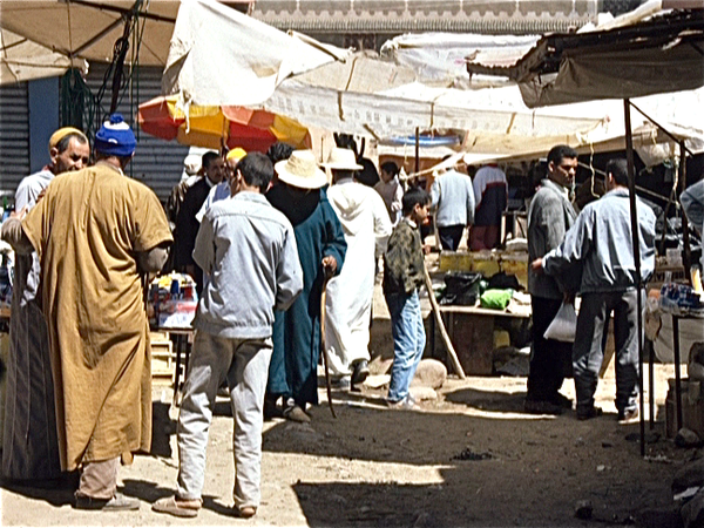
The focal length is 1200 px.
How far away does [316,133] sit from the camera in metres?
19.1

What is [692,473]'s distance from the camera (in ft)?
20.9

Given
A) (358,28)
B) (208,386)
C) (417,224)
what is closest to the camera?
(208,386)

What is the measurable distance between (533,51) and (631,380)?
2.96 m

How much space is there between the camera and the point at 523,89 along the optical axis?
26.5ft

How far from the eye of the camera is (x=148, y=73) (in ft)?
65.3

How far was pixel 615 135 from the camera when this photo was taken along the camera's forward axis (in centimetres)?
1298

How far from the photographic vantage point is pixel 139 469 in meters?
6.96

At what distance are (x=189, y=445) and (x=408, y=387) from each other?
14.1 ft

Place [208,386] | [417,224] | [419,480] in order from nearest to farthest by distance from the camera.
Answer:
[208,386] → [419,480] → [417,224]

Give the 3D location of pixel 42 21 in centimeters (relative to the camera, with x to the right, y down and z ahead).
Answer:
(-242, -189, 936)

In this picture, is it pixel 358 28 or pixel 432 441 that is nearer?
pixel 432 441

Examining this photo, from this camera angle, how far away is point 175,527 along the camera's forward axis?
587 cm

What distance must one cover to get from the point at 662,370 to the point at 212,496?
5893 mm

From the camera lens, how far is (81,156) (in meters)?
6.48

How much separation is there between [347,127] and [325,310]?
2433mm

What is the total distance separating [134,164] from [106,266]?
14998 millimetres

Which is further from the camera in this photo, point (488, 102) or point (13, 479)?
point (488, 102)

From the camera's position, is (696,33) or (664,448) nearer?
(696,33)

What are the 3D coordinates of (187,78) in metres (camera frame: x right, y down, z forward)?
(-1.02, -1.16, 7.45)

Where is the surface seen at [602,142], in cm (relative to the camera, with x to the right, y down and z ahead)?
(289, -140, 1383)

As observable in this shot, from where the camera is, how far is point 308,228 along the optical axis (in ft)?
28.5

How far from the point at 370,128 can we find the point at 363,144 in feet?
14.3
